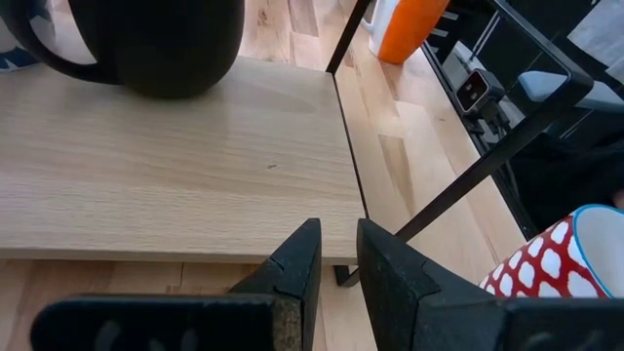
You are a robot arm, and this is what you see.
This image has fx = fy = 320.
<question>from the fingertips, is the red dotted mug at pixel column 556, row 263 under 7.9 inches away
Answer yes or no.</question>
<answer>Yes</answer>
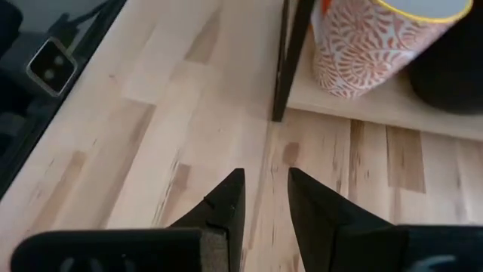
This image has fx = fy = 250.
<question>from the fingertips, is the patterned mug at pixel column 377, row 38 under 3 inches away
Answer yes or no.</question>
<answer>No</answer>
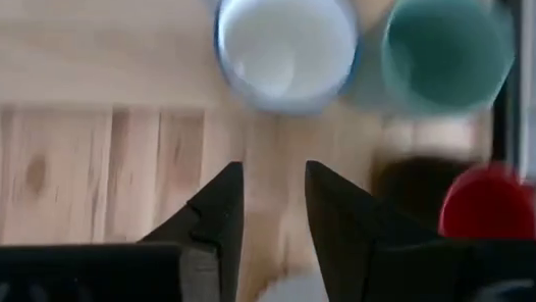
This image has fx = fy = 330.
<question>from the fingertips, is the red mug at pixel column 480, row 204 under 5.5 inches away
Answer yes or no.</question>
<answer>No</answer>
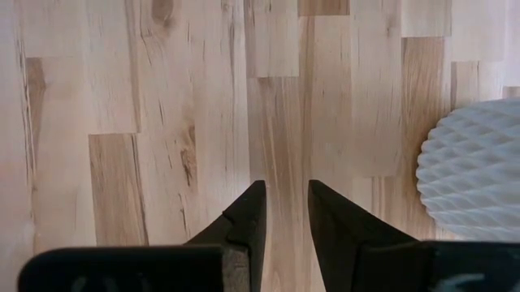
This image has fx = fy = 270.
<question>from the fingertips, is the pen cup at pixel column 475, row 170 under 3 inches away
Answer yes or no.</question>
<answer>No</answer>
